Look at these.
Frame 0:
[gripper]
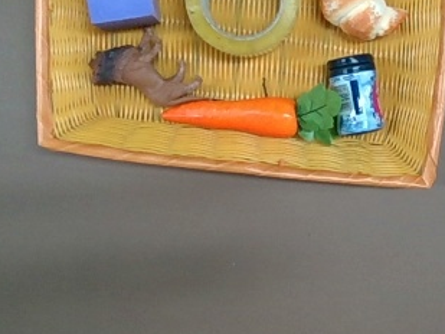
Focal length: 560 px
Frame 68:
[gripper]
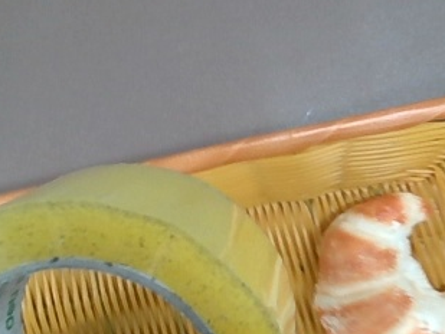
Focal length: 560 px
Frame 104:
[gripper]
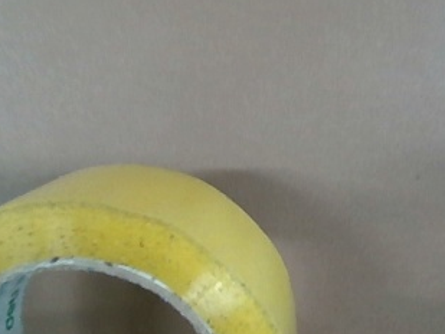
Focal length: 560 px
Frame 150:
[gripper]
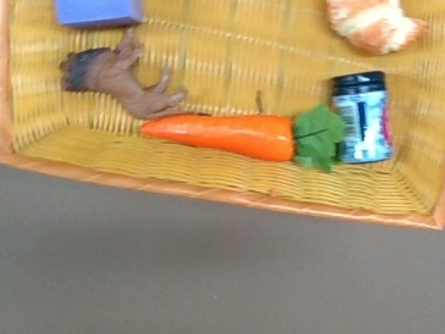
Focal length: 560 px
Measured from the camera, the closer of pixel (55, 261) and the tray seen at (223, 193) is the tray seen at (223, 193).
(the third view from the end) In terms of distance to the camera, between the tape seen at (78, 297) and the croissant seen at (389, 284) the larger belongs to the tape.
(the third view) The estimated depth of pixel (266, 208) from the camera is 23.0 centimeters.
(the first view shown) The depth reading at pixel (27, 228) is 64.5 centimeters.
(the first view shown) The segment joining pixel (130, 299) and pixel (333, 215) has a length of 24.5 centimeters.
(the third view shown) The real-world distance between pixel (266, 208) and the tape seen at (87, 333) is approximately 9.2 centimeters.
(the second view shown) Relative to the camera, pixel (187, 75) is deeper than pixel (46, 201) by 21.6 centimeters.
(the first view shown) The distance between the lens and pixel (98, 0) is 54.2 centimeters.
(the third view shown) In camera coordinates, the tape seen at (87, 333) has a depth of 24.3 centimeters.
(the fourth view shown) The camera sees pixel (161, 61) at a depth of 52.9 centimeters.
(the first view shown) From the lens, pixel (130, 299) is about 64.0 centimeters away.
